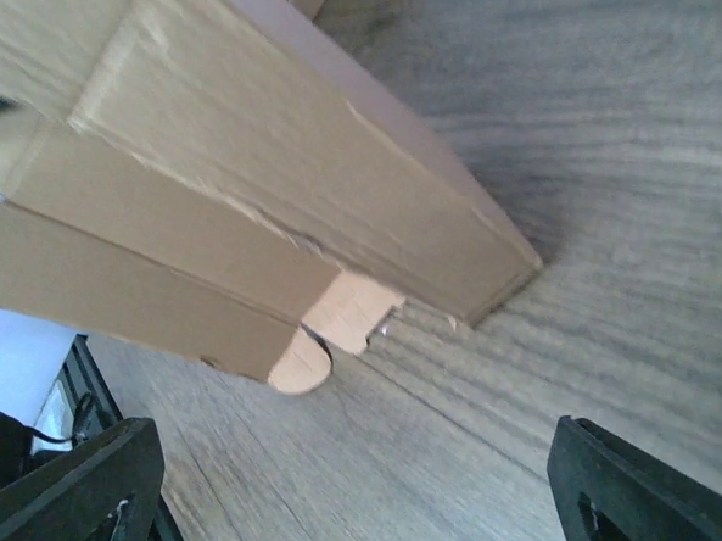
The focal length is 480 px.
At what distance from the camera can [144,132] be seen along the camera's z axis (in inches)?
4.57

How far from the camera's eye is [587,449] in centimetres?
8.1

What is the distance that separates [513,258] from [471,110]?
126 mm

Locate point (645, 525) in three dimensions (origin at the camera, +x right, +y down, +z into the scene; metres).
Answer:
(0.040, 0.036, 0.067)

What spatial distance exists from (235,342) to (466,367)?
14.2 centimetres

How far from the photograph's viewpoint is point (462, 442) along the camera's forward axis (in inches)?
8.56

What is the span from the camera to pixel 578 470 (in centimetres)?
8.4

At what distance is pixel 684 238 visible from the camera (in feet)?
0.606

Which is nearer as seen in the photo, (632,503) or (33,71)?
(632,503)

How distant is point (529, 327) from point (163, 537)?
0.314 metres

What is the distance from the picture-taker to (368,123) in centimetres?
13.2

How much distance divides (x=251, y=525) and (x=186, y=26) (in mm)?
287

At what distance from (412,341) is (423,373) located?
0.019 m

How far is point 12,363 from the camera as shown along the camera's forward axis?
0.631 meters

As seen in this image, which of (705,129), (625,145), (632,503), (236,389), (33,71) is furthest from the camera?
(236,389)

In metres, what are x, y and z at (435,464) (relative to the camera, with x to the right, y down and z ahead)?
(0.035, 0.091, 0.223)

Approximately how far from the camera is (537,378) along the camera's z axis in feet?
0.671

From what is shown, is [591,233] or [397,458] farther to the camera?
[397,458]

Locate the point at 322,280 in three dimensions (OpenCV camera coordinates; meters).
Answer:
(-0.024, 0.006, 0.295)

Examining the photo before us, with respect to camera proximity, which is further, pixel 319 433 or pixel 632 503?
pixel 319 433

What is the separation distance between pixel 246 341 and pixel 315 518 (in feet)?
0.359

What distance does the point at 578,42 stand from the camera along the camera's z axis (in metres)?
0.250

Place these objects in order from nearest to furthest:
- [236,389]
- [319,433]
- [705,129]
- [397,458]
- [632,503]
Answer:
[632,503]
[705,129]
[397,458]
[319,433]
[236,389]
